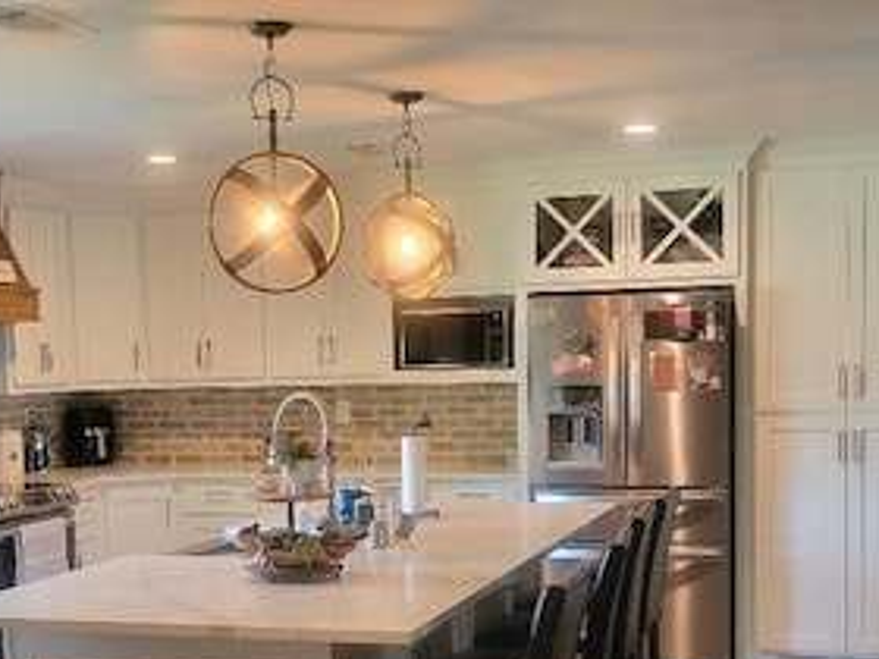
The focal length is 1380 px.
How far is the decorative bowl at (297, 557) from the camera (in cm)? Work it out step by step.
Endpoints: (233, 543), (357, 544)
Physical size ≈ 31.4 cm
Size in the image = sqrt((357 - 233)^2 + (544 - 543)^2) = 124 px
Distance = focal length * physical size / size in the image = 1380 * 31.4 / 124 = 349.5 cm
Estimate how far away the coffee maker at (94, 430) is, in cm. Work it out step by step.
Endpoints: (90, 402), (90, 466)
Physical size ≈ 35.1 cm
Size in the image = 466 - 402 = 64 px
Distance = focal length * physical size / size in the image = 1380 * 35.1 / 64 = 756.8 cm
